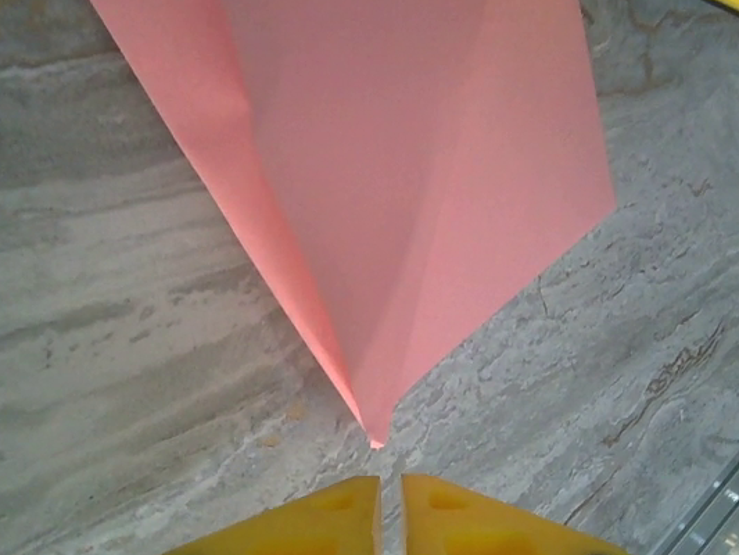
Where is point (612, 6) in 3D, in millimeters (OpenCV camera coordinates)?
(60, -66, 134)

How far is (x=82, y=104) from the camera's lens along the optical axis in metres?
0.079

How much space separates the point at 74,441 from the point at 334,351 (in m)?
0.049

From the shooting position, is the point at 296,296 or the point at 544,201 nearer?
the point at 296,296

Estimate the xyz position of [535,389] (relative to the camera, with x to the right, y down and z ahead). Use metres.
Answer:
(0.048, 0.032, 0.154)

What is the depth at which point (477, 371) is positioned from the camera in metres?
0.138

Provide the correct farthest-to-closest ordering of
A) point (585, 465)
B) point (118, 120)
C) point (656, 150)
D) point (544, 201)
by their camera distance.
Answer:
point (585, 465) > point (656, 150) > point (544, 201) > point (118, 120)

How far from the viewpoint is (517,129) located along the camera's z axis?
12.6 centimetres

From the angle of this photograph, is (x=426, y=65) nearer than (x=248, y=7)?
No

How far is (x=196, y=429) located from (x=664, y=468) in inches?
7.74

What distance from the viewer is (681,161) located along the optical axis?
167 mm

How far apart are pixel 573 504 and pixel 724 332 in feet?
0.320

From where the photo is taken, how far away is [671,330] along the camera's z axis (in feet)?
0.621

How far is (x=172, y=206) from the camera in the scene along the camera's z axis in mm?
89

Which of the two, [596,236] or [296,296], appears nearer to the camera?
[296,296]

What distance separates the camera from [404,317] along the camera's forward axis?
0.120 m

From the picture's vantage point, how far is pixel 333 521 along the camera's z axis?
72 mm

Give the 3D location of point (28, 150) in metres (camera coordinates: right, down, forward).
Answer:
(-0.047, -0.018, 0.077)

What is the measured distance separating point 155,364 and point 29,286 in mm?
23

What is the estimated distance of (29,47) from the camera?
2.92 inches

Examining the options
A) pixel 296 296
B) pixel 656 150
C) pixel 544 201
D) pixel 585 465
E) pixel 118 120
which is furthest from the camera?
pixel 585 465

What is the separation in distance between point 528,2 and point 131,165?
9.0cm

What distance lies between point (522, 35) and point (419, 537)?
0.105 metres
